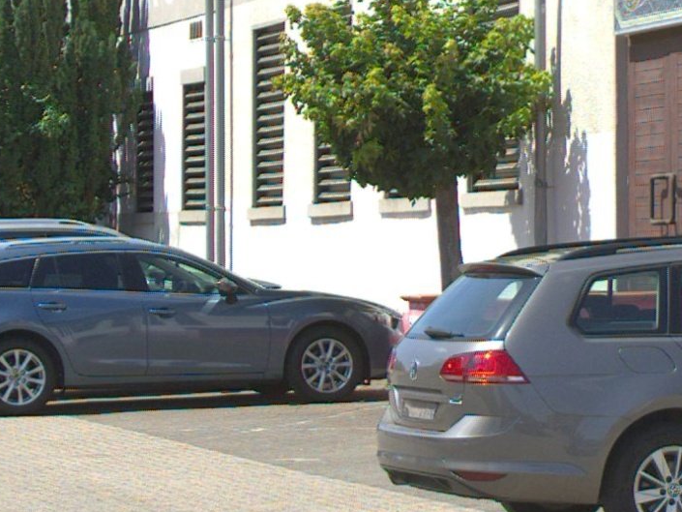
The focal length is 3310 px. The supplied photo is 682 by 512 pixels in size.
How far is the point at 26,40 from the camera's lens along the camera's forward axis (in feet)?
135

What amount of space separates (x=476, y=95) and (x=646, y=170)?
1655 mm

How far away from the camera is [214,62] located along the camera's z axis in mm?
40492

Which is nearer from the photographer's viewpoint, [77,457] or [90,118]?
[77,457]

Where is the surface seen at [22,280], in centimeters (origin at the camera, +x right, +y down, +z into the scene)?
(-268, 20, 2784)

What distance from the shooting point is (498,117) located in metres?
28.3

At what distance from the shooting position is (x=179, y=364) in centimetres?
2850

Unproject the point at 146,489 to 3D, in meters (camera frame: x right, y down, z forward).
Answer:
(-1.17, 1.39, 19.89)

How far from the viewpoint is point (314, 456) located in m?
22.3

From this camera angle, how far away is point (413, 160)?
28143 mm

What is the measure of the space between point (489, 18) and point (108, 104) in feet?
46.6

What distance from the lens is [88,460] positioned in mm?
22295

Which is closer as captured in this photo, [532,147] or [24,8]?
[532,147]

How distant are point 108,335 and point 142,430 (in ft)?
10.2

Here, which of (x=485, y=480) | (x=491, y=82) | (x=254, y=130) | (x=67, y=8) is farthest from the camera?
(x=67, y=8)

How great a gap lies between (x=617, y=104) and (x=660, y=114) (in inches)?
23.9

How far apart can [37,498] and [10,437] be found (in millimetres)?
5505

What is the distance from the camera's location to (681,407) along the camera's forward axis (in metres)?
15.5

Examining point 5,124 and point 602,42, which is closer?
point 602,42

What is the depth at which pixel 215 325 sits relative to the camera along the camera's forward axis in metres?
28.6

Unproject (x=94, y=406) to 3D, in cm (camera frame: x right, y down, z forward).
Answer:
(-211, 127, 2840)

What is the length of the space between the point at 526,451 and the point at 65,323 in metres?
13.2

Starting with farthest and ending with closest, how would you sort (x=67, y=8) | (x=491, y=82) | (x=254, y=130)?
1. (x=67, y=8)
2. (x=254, y=130)
3. (x=491, y=82)
